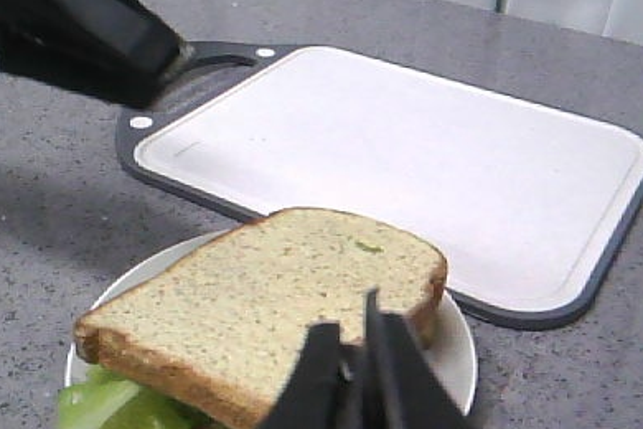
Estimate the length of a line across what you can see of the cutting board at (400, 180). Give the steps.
Actual size ≈ 32.5 cm
Edge pixels: (159, 114), (618, 241)
Size in the image = √((618 - 159)² + (241 - 114)²) = 476 px
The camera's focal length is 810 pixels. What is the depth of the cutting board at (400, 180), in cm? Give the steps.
Depth = focal length · actual size / size in the image = 810 · 32.5 / 476 = 55.3 cm
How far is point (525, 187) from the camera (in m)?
0.524
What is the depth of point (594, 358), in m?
0.404
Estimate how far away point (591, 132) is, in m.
0.591
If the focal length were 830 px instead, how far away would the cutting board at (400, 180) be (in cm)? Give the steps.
Depth = focal length · actual size / size in the image = 830 · 32.5 / 476 = 56.7 cm
